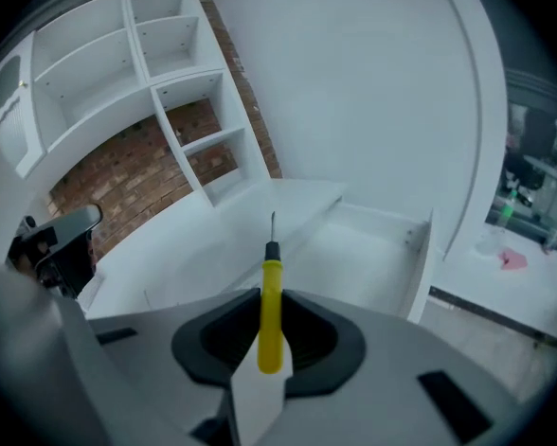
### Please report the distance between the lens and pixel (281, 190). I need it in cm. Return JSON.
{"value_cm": 50.1}

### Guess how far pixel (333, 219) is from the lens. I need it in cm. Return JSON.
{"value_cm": 40.4}

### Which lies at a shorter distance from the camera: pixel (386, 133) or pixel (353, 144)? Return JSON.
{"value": "pixel (386, 133)"}

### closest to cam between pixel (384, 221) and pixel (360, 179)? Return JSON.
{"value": "pixel (384, 221)"}

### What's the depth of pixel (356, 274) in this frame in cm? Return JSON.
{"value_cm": 27.6}

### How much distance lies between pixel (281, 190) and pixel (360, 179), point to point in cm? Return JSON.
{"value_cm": 36.9}

